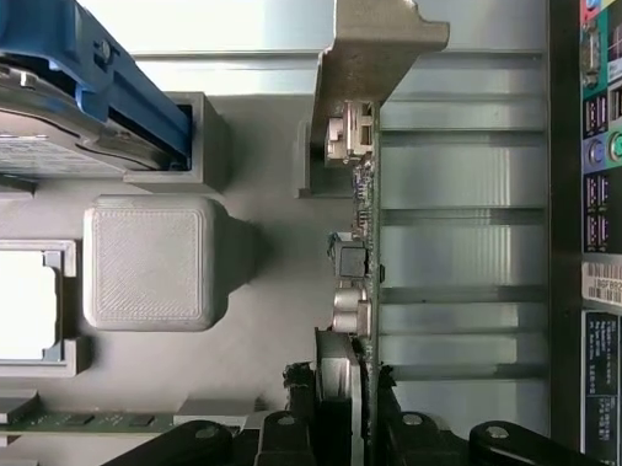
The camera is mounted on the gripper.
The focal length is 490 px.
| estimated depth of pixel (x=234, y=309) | 240 mm |
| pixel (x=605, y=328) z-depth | 228 mm |
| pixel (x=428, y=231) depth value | 245 mm |
